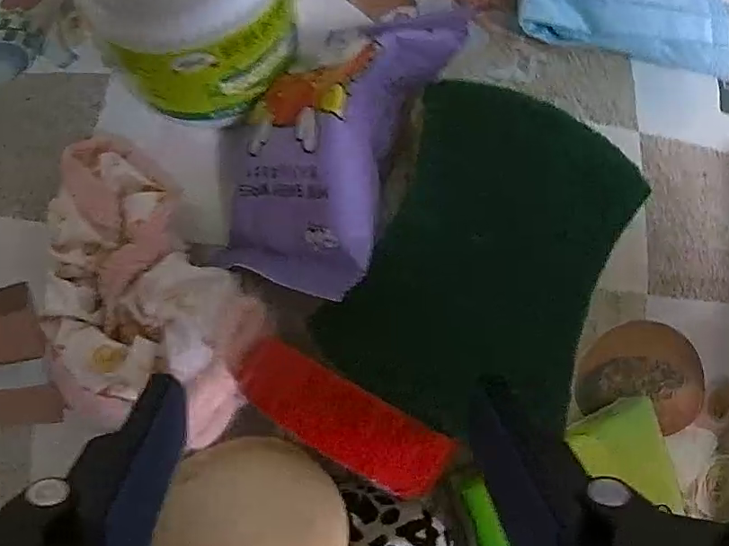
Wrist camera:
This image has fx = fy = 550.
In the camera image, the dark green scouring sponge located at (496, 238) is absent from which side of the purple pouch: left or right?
left
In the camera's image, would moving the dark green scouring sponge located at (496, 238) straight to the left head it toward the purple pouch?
yes
